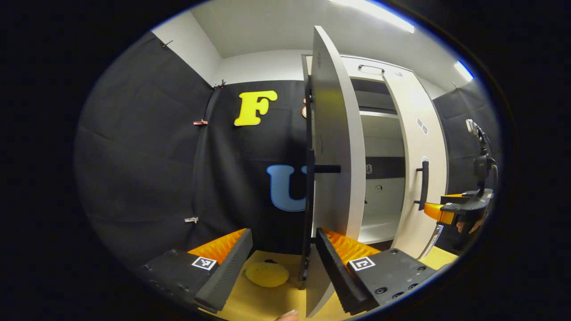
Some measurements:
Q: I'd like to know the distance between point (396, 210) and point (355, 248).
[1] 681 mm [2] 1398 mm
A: [1]
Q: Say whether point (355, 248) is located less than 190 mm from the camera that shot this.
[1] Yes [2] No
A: [1]
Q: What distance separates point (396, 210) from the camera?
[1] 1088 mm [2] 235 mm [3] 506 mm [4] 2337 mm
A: [3]
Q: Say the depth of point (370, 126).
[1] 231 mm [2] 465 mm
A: [2]
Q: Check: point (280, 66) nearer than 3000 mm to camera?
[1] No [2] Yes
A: [2]
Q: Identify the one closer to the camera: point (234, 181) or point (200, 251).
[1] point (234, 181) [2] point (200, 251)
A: [2]
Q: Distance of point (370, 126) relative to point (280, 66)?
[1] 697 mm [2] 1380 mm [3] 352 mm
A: [2]
